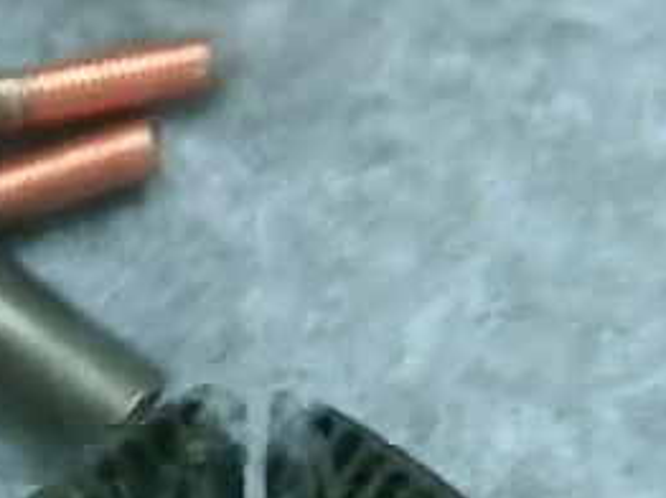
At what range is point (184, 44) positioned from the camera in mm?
168

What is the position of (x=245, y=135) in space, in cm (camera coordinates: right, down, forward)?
(-1.3, -1.7, 17.3)

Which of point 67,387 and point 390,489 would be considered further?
point 67,387

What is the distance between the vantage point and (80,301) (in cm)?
17.4

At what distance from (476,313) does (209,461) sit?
6.8 centimetres

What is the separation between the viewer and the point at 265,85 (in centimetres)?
17.3

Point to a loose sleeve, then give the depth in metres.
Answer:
(29,346), 0.162 metres

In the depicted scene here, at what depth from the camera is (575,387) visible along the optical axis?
16.8 cm

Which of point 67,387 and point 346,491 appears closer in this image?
point 346,491

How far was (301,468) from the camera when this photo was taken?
0.112 meters

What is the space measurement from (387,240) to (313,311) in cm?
1.5

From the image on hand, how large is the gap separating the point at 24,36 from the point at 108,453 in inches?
3.44

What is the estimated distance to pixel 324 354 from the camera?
0.560 feet

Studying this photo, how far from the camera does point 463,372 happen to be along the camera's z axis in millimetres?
169

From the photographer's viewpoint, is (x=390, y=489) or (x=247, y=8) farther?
(x=247, y=8)

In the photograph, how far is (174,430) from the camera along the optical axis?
11.5 cm

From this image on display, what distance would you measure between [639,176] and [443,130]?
0.029 meters

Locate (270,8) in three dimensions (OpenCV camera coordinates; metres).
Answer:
(-0.009, -0.037, 0.173)
